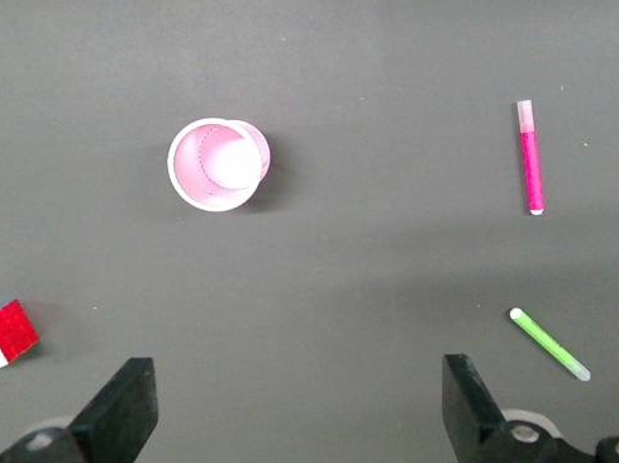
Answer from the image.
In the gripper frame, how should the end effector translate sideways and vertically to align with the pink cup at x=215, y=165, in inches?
It's 4.8 in to the left and 2.8 in up.
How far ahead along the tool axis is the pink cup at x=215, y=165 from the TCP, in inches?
About 15.8 in along the axis.
